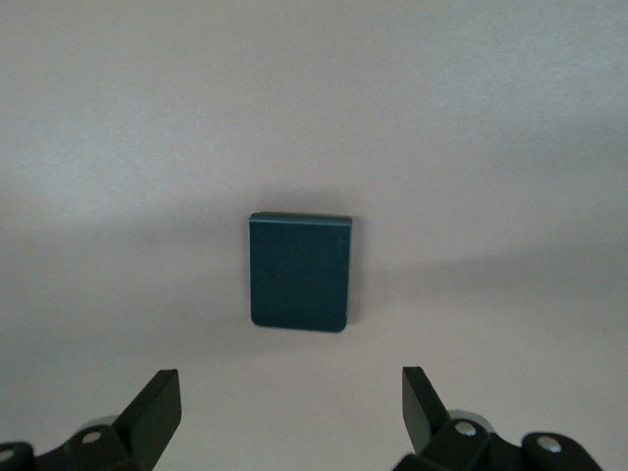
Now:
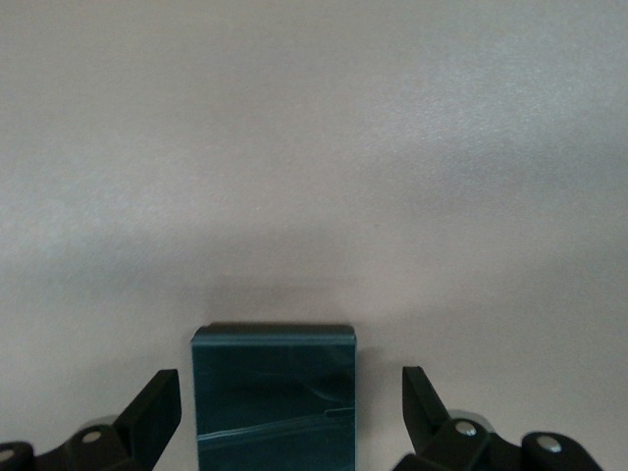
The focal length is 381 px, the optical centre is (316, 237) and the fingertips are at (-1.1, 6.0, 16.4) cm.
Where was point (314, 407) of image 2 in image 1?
[324, 273]
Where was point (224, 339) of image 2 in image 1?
[269, 219]
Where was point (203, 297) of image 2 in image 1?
[256, 194]
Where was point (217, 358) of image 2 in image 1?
[265, 230]
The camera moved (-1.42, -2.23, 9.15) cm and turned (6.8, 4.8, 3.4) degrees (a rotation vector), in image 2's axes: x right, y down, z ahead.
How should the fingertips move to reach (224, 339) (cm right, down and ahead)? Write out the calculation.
In image 1: (269, 219)
Lens distortion: small
Corrected for the turn = (269, 219) rotated by (-6.8, -4.8, -3.4) degrees = (236, 268)
Parallax in y = 268 − 339 = -71 px
Pixels from centre = 268 − 237 = 31 px
Depth = (focal length × move down − pixels from centre × move ahead) ÷ parallax = (381 × (-2.23) − 31 × 9.15) ÷ (-71) = (-849.63 − 283.65) ÷ (-71) = -1133.28 ÷ (-71) = 16.0 cm
Right of the camera = (x − centre x) × depth ÷ focal length = (224 − 316) × 16.0 ÷ 381 = -3.9 cm
Down from the camera = (y − centre y) × depth ÷ focal length = (339 − 237) × 16.0 ÷ 381 = 4.3 cm
Offset = (right, down, depth) − fingertips = (-3.9, 4.3, 16.0) − (-1.1, 6.0, 16.4) = (-2.8, -1.7, -0.4) cm
Between the fingers? maybe
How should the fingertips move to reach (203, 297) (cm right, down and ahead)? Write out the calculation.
In image 1: (256, 194)
Lens distortion: small
Corrected for the turn = (256, 194) rotated by (-6.8, -4.8, -3.4) degrees = (222, 244)
Parallax in y = 244 − 297 = -53 px
Pixels from centre = 244 − 237 = 7 px
Depth = (focal length × move down − pixels from centre × move ahead) ÷ parallax = (381 × (-2.23) − 7 × 9.15) ÷ (-53) = (-849.63 − 64.05) ÷ (-53) = -913.68 ÷ (-53) = 17.2 cm
Right of the camera = (x − centre x) × depth ÷ focal length = (203 − 316) × 17.2 ÷ 381 = -5.1 cm
Down from the camera = (y − centre y) × depth ÷ focal length = (297 − 237) × 17.2 ÷ 381 = 2.7 cm
Offset = (right, down, depth) − fingertips = (-5.1, 2.7, 17.2) − (-1.1, 6.0, 16.4) = (-4.0, -3.3, 0.8) cm
Between the fingers? no
